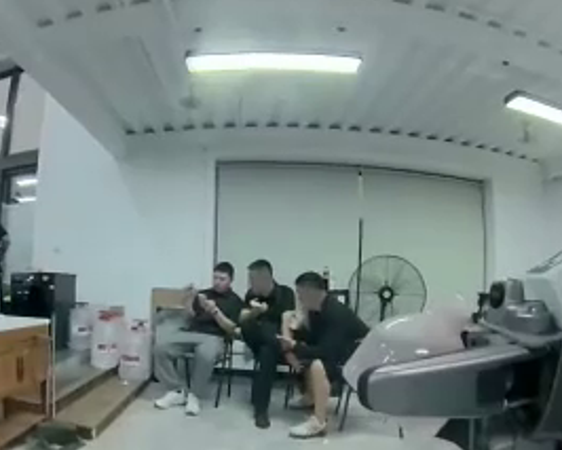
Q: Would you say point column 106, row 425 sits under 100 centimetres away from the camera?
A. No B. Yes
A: A.
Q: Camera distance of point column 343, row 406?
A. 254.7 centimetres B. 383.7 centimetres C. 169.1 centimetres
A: A.
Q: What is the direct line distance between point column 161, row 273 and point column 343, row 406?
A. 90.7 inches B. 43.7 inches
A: A.
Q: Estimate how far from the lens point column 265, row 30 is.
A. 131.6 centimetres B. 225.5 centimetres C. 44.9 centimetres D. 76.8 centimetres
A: B.
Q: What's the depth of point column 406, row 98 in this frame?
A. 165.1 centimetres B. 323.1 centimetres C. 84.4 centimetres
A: B.
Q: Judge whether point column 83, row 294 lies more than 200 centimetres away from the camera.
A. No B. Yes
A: B.
